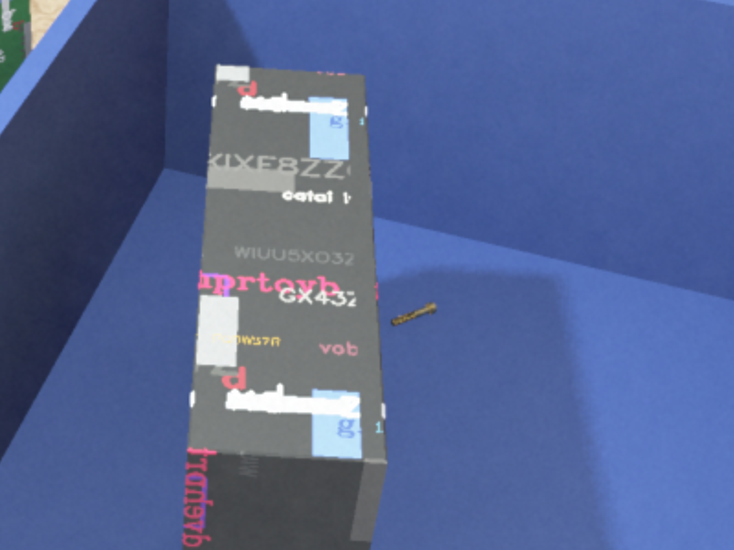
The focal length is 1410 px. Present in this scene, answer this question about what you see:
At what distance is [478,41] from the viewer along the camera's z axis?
2.308 ft

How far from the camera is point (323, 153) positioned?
562mm

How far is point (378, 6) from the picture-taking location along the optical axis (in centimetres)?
70.3

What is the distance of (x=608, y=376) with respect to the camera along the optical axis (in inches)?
28.17

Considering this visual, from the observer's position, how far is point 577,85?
0.707 metres

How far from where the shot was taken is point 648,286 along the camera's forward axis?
770 millimetres

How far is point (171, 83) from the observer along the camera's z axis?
2.492ft

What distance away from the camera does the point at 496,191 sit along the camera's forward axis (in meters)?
0.759

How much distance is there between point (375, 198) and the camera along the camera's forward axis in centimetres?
77.9
